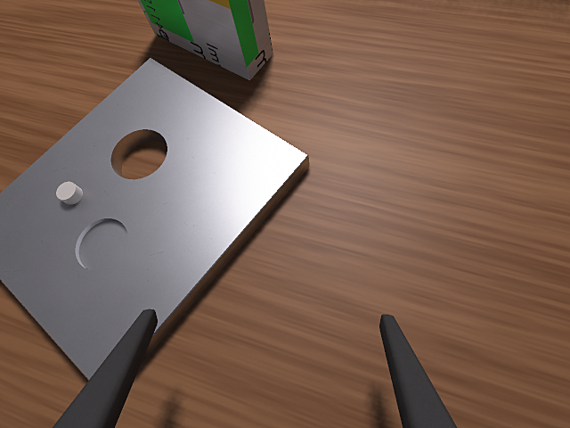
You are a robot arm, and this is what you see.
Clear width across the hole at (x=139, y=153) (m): 0.03 m
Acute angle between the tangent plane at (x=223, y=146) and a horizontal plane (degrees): 0°
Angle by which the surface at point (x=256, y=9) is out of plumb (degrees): 0°
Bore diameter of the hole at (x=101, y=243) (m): 0.03 m
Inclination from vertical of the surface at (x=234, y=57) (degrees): 0°
